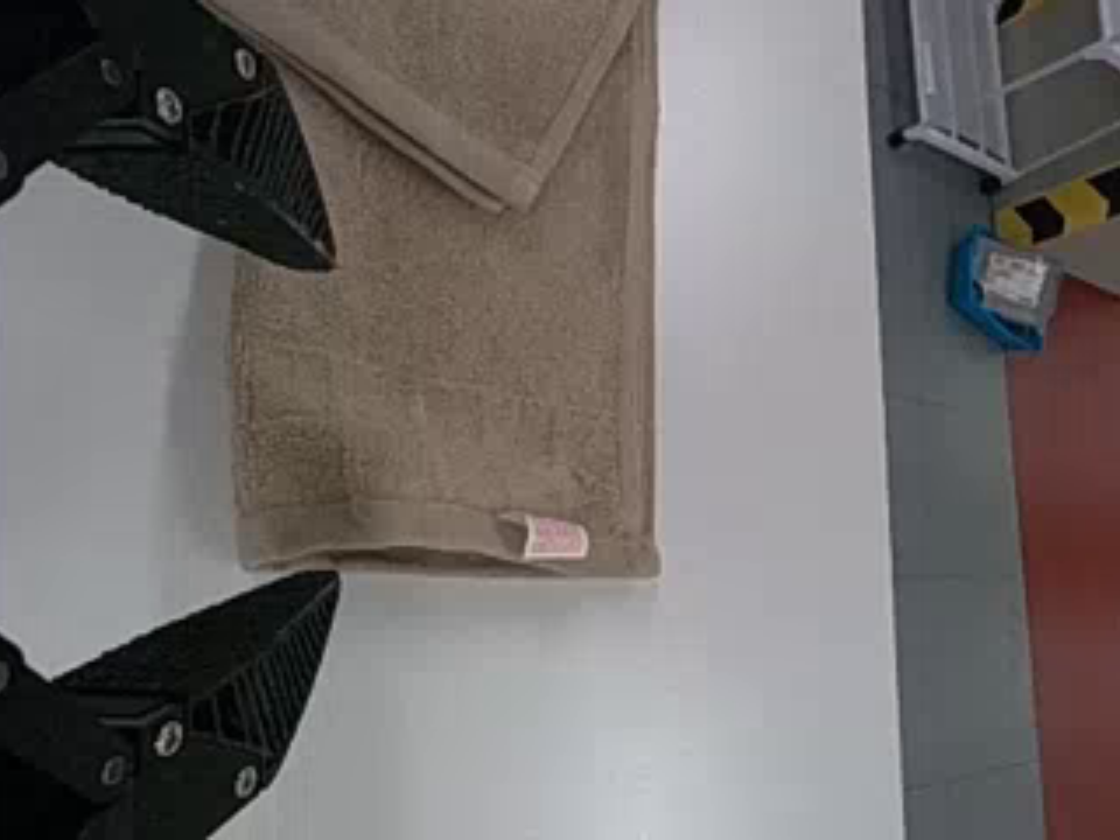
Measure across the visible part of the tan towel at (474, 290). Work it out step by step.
Actual size ≈ 16.9 cm
Edges: (236, 290), (652, 290)
Size in pixels = 652 − 236 = 416 px
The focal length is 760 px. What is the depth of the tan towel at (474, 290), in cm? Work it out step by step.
Depth = focal length × actual size ÷ size in pixels = 760 × 16.9 ÷ 416 = 30.9 cm
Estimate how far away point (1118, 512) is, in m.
2.244
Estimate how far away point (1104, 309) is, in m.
2.403
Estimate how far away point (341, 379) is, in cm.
26.2
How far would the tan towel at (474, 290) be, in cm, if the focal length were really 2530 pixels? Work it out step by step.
Depth = focal length × actual size ÷ size in pixels = 2530 × 16.9 ÷ 416 = 102.8 cm
